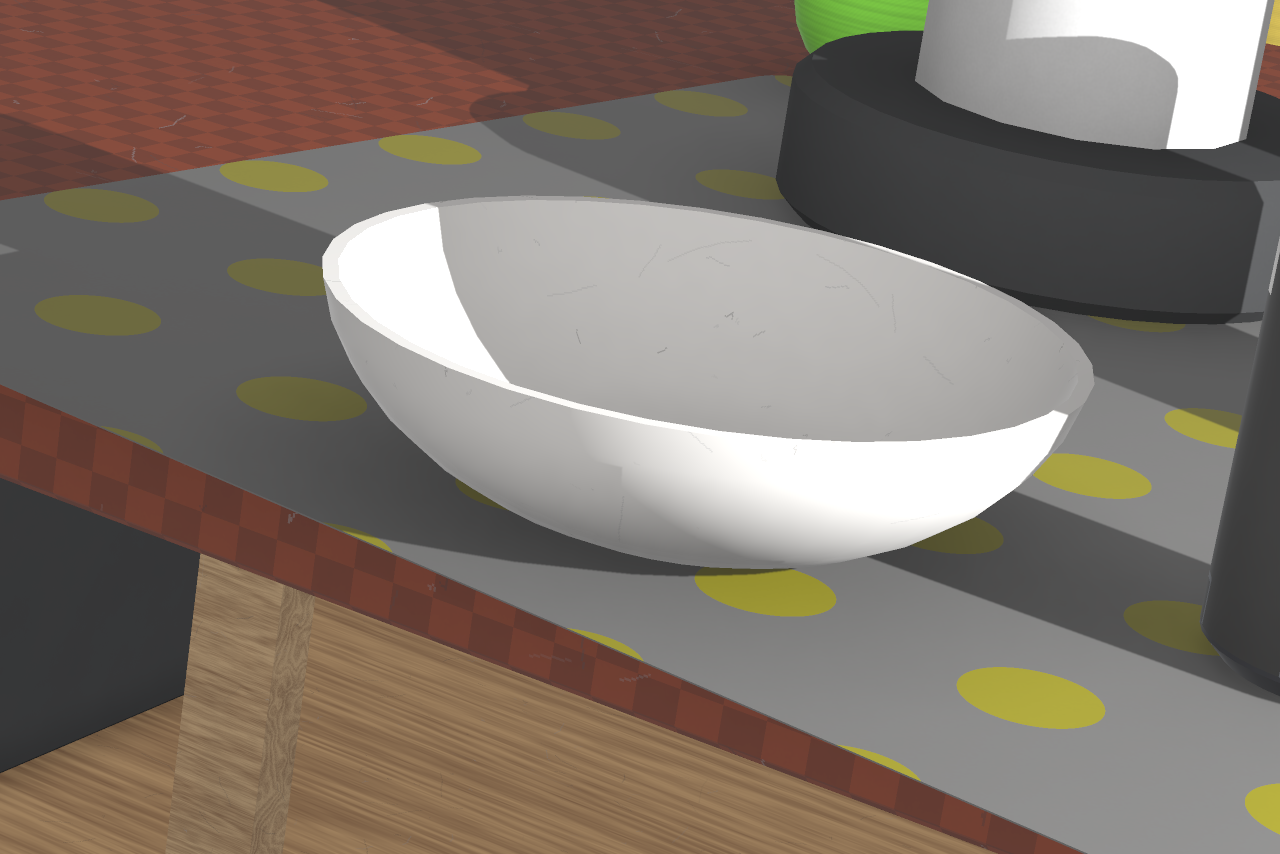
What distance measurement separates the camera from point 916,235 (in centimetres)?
87.1

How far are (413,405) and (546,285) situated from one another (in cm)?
10.1

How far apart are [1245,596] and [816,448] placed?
85 mm

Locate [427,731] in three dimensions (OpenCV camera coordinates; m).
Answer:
(-0.148, 0.211, 2.589)

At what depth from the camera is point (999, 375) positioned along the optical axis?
720mm

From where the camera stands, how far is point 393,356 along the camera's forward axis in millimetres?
647

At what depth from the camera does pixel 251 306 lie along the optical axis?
780 millimetres

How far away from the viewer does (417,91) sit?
977 mm

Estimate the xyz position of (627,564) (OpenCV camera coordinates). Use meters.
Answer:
(-0.002, 0.025, 0.668)

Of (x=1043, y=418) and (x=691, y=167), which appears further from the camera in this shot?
(x=691, y=167)

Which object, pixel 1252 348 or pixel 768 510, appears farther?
pixel 1252 348

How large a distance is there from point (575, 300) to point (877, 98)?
6.62 inches

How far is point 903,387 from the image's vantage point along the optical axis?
735mm

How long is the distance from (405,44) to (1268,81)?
286mm

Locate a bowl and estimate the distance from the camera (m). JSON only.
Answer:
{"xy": [699, 361], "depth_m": 0.747}

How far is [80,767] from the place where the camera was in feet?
8.040

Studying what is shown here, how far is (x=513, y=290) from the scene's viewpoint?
0.741 m

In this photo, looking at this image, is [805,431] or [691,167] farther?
[691,167]
